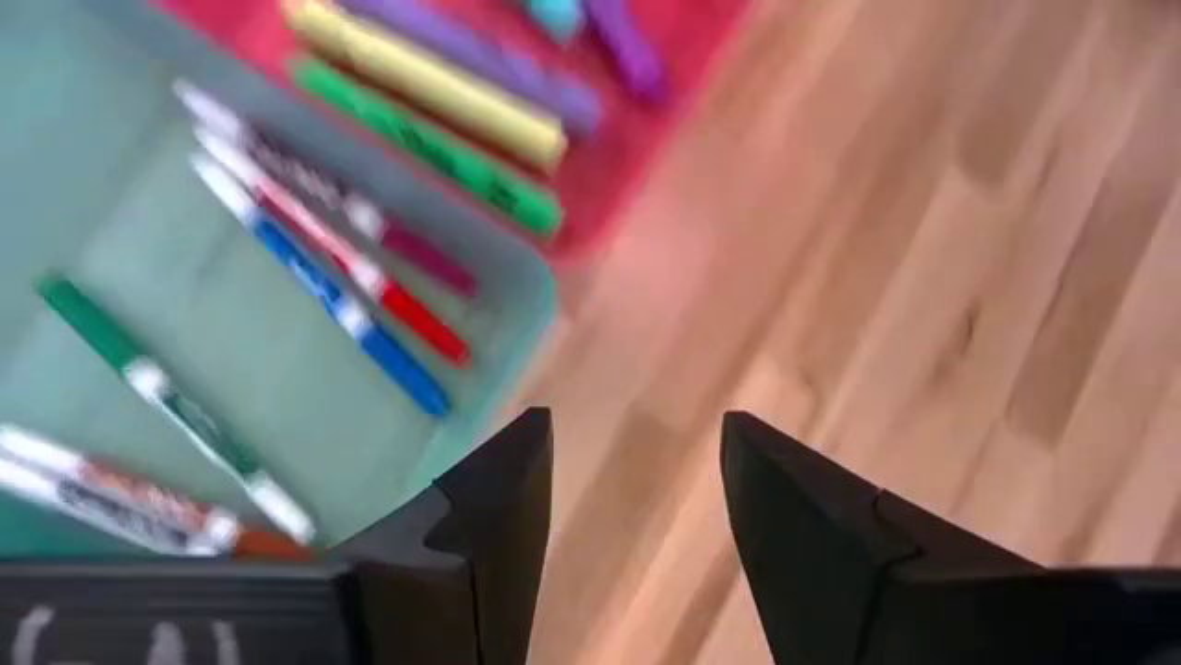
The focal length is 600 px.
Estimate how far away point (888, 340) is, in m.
0.297
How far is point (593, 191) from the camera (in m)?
0.267
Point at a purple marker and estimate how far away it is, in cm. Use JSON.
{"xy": [550, 89], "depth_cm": 24.6}
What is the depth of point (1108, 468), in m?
0.323
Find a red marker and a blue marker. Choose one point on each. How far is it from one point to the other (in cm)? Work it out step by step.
Red marker: pixel (388, 292), depth ≈ 24.0 cm
Blue marker: pixel (392, 357), depth ≈ 24.0 cm
Difference in the image plane ≈ 2.6 cm
Depth difference = 24.0 - 24.0 = 0.0 cm
Distance = √(difference in the image plane² + depth difference²) = √(2.6² + 0.0²) = 2.6 cm
